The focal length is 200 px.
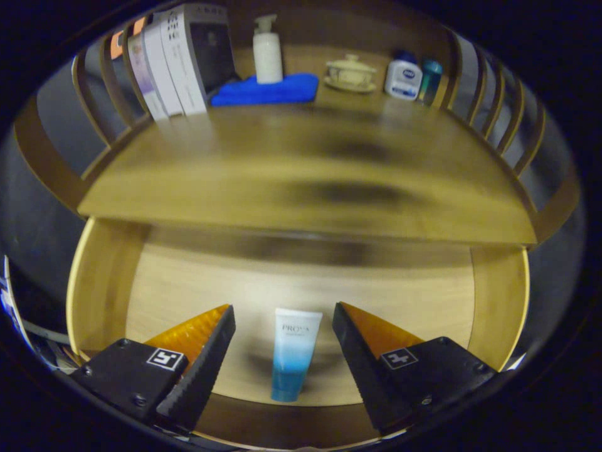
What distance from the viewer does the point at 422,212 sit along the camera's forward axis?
0.119 meters

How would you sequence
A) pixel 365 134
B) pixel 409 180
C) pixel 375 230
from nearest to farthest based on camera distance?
pixel 375 230 → pixel 409 180 → pixel 365 134

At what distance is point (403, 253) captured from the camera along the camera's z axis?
224 mm

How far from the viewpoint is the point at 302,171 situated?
0.439ft

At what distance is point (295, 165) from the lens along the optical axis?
0.447ft

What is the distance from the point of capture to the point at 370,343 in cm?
8.1

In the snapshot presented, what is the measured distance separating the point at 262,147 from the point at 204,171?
51 millimetres

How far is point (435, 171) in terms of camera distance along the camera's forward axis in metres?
0.144

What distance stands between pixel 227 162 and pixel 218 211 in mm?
51

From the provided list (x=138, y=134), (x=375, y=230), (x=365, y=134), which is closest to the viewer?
(x=375, y=230)

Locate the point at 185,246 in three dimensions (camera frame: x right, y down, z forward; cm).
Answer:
(-14.8, 3.0, 22.9)

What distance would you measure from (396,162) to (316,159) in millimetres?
66

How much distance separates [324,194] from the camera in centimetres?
12.4

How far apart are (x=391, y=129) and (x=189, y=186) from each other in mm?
205

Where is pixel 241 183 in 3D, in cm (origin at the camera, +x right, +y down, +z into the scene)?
(-3.9, -3.2, 12.7)

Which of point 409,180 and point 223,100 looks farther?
point 223,100

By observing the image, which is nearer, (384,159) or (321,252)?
(384,159)

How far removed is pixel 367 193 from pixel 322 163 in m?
0.041

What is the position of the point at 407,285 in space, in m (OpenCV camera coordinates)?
(0.126, 0.078, 0.201)

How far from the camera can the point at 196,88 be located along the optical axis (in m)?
0.186

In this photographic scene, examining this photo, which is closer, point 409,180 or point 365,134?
point 409,180

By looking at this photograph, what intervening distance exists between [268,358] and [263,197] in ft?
0.586

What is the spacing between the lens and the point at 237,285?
0.205 meters
